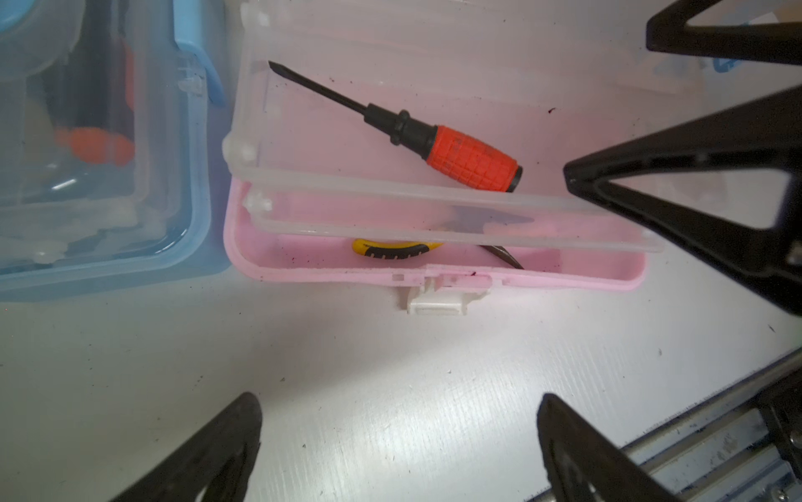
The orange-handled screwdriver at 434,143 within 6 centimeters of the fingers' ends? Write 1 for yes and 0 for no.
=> 0
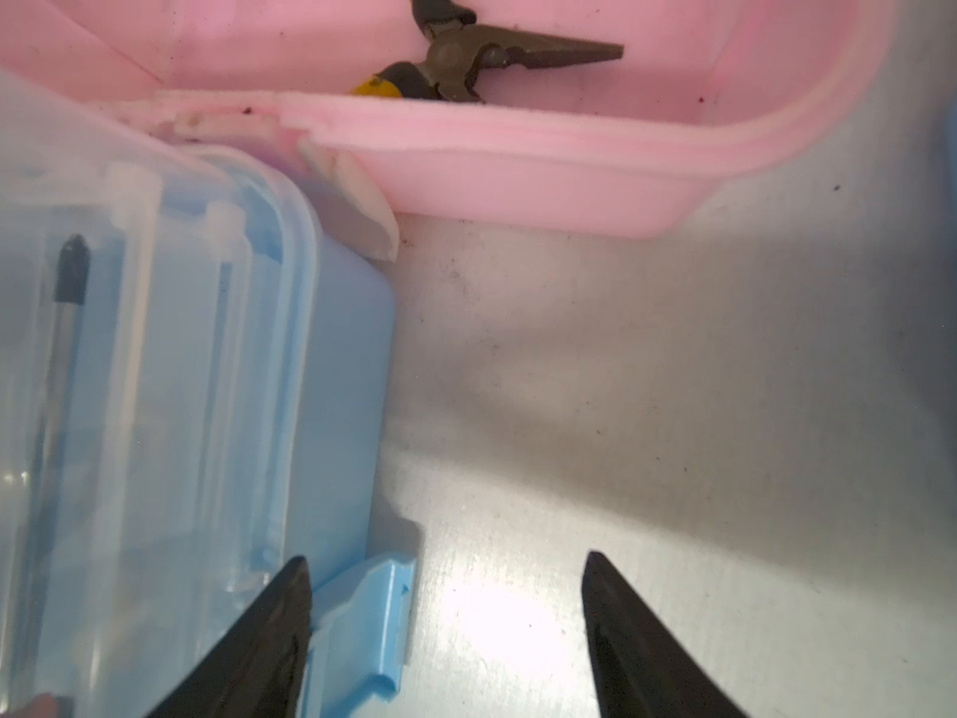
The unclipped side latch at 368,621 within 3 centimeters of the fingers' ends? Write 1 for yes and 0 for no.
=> 0
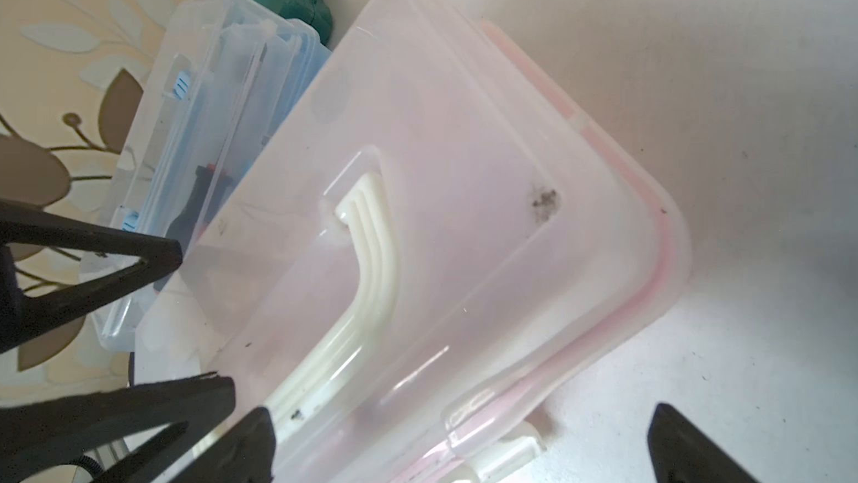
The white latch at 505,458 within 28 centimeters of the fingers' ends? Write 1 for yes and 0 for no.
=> 1
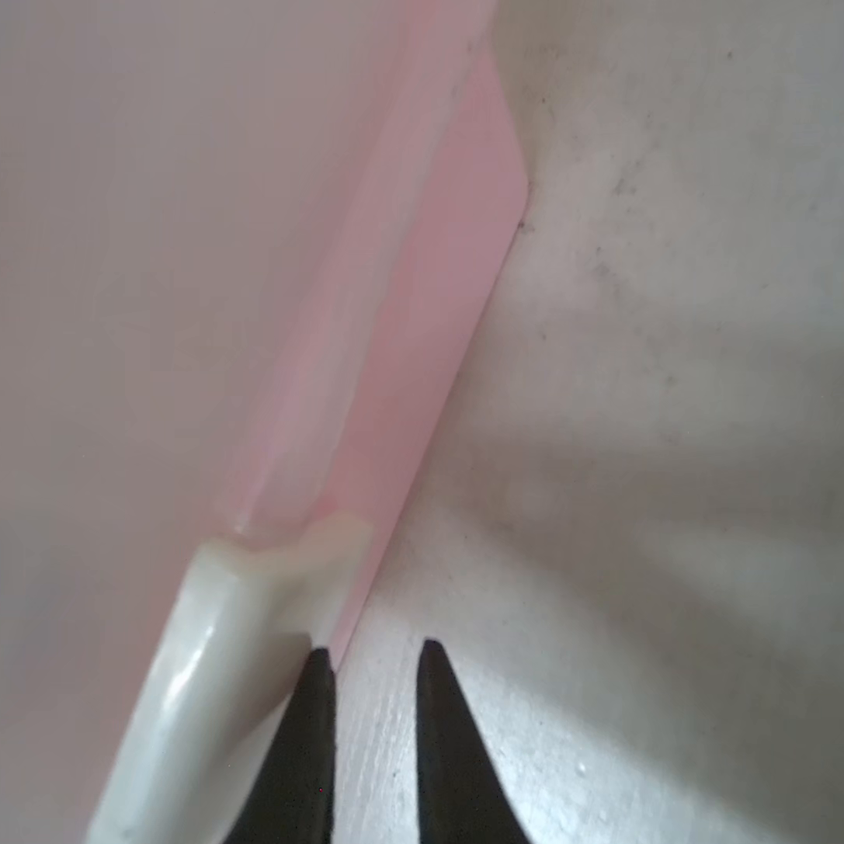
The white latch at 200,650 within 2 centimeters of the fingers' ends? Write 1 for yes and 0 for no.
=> 0
